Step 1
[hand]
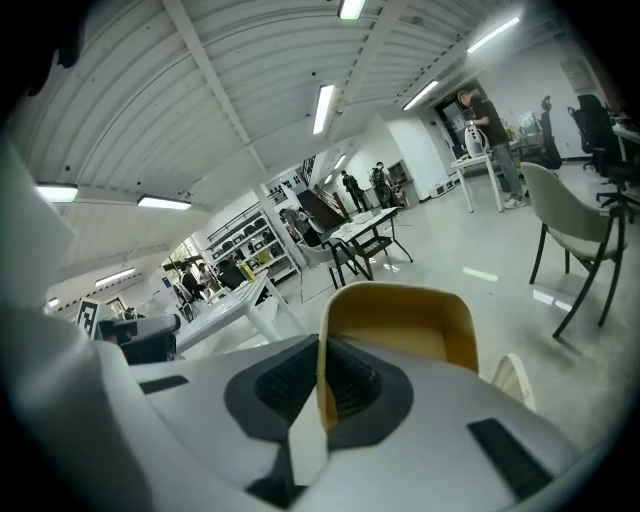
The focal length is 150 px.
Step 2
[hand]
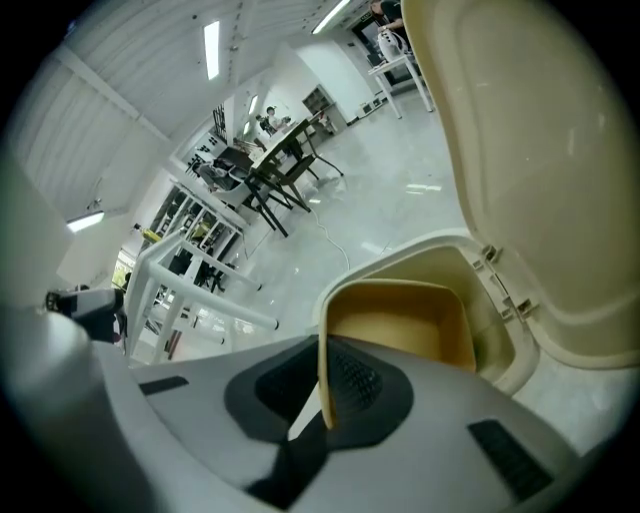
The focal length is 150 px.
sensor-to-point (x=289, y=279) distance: 3 ft.
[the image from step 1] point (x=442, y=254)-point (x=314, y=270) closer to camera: Point (x=442, y=254).
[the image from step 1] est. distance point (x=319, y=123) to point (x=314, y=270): 10 ft.
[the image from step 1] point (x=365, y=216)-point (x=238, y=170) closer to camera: Point (x=365, y=216).
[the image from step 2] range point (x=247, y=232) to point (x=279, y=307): 8 ft.
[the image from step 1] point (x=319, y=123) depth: 7 ft.
